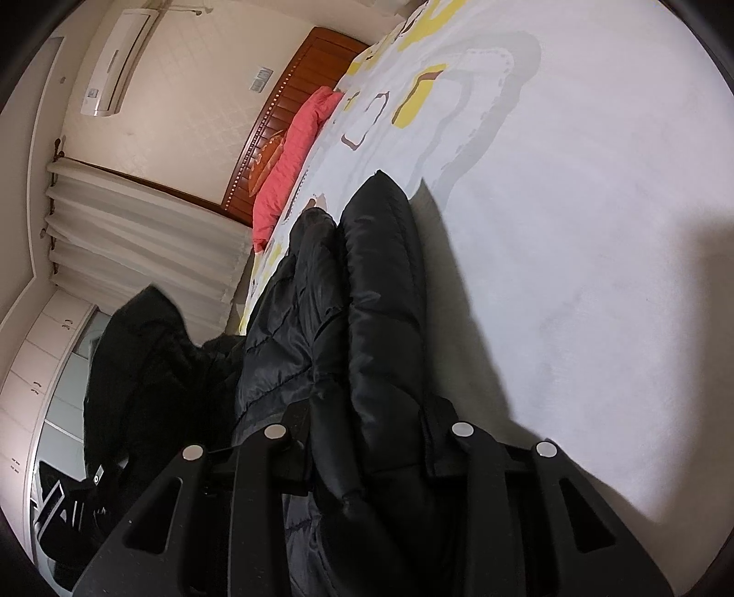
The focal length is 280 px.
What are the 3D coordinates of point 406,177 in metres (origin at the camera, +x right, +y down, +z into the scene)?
(0.023, -0.088, 0.173)

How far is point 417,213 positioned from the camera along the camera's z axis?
147 mm

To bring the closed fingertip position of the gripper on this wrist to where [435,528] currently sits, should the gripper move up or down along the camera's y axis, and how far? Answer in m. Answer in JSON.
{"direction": "down", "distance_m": 0.026}

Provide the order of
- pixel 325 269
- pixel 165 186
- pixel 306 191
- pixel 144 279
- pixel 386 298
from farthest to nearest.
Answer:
pixel 144 279 → pixel 165 186 → pixel 306 191 → pixel 325 269 → pixel 386 298

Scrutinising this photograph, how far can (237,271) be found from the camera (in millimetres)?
1903

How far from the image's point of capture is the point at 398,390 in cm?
8.7

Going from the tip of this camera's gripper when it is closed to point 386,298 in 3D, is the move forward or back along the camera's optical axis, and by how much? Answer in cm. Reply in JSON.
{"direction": "back", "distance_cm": 2.6}

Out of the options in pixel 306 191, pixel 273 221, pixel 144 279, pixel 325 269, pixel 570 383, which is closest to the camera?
pixel 570 383

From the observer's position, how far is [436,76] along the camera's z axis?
7.03 inches

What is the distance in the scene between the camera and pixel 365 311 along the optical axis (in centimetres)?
10.2

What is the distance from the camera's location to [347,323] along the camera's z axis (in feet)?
0.352

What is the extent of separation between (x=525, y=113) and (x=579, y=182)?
5.2 centimetres

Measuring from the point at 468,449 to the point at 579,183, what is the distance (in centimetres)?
8.7

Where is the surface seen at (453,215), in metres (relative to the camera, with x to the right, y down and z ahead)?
(0.037, -0.043, 0.120)

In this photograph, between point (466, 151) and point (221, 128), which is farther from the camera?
point (221, 128)

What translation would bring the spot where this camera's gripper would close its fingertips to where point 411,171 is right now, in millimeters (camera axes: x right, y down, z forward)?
(25, -127, 40)

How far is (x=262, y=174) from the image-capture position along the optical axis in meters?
1.222

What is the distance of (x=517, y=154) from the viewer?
9.0 cm

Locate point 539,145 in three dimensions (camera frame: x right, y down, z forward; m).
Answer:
(0.065, -0.063, 0.081)

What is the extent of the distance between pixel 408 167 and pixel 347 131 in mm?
359

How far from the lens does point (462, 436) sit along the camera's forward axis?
7.0 cm

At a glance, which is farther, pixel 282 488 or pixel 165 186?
pixel 165 186

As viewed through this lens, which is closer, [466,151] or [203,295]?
[466,151]

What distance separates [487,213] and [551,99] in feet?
0.209

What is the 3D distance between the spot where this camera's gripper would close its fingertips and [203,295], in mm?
2321

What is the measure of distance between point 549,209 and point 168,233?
87.02 inches

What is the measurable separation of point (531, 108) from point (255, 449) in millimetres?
162
